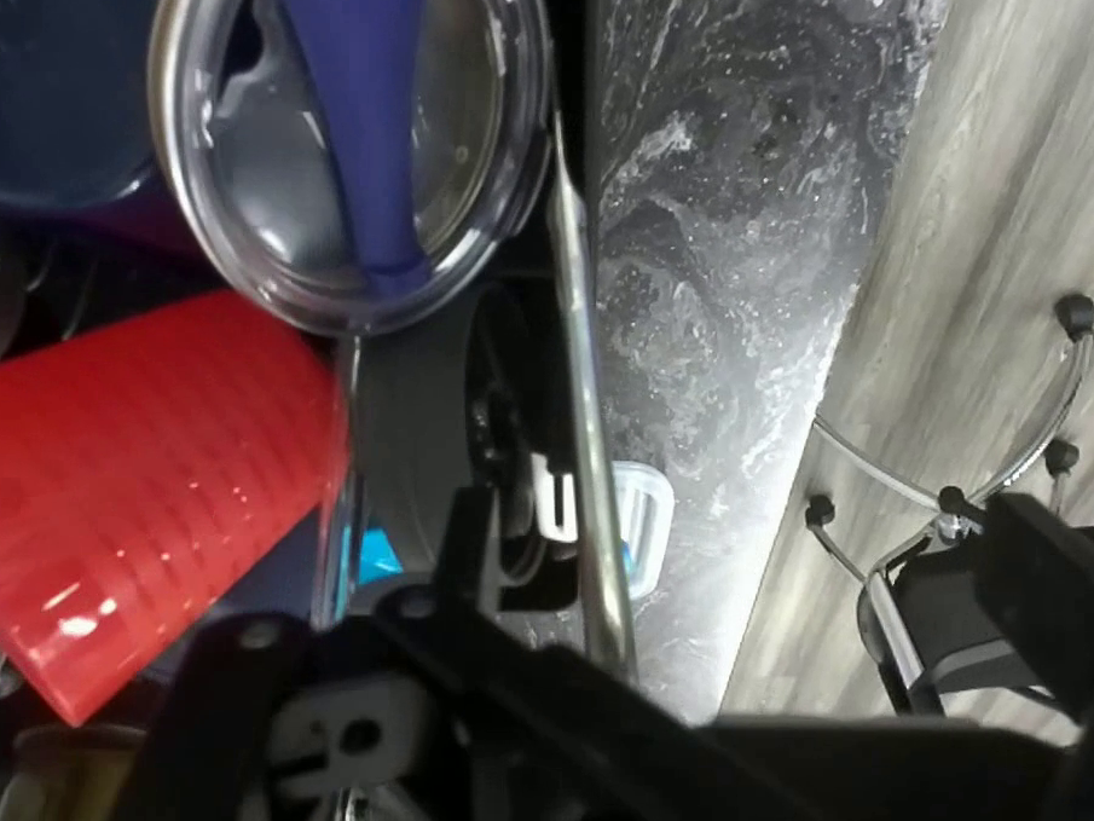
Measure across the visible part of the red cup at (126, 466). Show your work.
Real size ≈ 6.4 cm
Endpoints: (26, 354), (232, 585)
Size in the image = √((232 - 26)² + (585 - 354)²) = 310 px
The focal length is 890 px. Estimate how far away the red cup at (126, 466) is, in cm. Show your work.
Distance from the camera = focal length · real size / size in the image = 890 · 6.4 / 310 = 18.4 cm
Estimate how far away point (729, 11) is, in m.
0.316
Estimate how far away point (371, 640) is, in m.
0.113
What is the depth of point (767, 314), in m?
0.429
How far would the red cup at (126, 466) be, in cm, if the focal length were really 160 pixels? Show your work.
Distance from the camera = focal length · real size / size in the image = 160 · 6.4 / 310 = 3.3 cm
